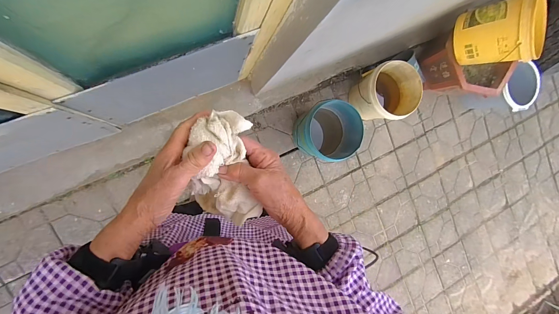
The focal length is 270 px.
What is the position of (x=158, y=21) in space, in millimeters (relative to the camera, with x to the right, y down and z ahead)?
(-256, -287, 569)

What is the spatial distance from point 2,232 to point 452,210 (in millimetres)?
2224

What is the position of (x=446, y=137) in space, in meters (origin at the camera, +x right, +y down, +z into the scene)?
(1.018, -0.119, 1.633)

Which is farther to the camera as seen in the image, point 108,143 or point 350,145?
point 350,145

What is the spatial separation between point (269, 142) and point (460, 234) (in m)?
1.346

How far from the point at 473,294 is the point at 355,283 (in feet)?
6.301

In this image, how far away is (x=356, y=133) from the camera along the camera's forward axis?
3.893 feet

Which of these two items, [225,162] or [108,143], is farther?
[108,143]

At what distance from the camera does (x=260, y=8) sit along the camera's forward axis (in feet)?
1.904

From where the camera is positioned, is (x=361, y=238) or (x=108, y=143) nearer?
(x=108, y=143)

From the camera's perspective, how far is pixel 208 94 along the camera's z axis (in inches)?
45.81

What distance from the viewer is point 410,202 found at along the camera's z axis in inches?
61.24

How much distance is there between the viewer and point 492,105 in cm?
171.2

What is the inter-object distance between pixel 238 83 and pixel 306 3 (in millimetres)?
678

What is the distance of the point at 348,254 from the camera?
0.343 meters

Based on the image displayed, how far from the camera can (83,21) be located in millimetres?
458

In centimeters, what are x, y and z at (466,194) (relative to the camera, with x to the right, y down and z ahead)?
(119.2, 24.0, 171.0)

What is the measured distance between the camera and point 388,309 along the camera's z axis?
35.7cm

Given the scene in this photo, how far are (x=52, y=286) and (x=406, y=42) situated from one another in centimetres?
157.7

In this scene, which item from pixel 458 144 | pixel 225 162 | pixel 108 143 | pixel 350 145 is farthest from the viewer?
pixel 458 144

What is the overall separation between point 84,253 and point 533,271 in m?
2.620

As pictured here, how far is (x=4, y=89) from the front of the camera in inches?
17.27

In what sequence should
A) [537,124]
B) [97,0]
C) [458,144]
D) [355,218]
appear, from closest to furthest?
[97,0], [355,218], [458,144], [537,124]
